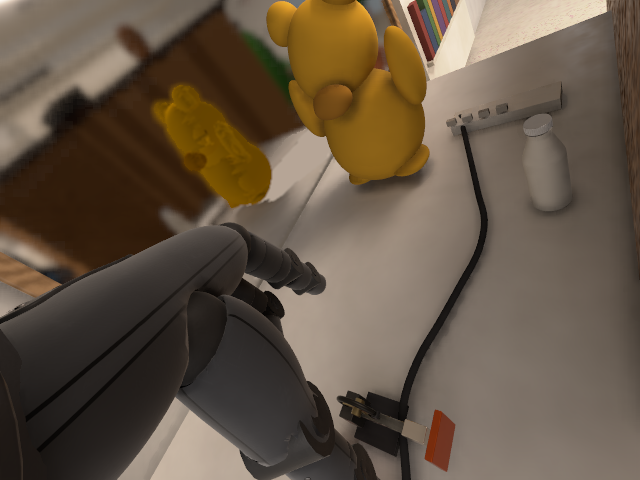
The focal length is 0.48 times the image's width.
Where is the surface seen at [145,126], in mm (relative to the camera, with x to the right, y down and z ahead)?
(-506, -329, 917)

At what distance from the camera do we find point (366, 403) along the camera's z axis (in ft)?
2.06

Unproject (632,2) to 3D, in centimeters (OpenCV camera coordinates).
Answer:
(43.8, -33.3, 44.4)

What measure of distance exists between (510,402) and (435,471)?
0.565ft

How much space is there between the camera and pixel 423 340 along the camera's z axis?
0.69 m

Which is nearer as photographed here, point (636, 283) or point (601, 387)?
point (601, 387)

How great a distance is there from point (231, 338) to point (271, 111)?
1.32m

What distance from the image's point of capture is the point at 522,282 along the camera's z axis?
2.137 feet

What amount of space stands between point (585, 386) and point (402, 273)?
0.42 metres

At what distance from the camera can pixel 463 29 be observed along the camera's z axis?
298.9cm

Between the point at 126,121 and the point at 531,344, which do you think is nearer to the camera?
the point at 531,344

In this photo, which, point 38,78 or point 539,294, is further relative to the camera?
point 38,78

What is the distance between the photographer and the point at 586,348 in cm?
52.5

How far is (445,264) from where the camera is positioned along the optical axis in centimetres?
78.3

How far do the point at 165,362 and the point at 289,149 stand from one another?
133.7 cm

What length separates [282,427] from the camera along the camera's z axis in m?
0.09

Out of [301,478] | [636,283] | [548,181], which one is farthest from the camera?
[548,181]

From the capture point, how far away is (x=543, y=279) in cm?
63.2

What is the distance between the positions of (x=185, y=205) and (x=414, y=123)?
741 mm

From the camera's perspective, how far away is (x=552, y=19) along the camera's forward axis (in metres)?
2.84

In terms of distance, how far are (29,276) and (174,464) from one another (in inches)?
23.92

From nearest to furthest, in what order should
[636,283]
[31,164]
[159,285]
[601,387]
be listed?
[159,285]
[601,387]
[636,283]
[31,164]

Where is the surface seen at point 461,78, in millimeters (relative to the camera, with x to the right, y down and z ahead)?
(589, -672, 1316)
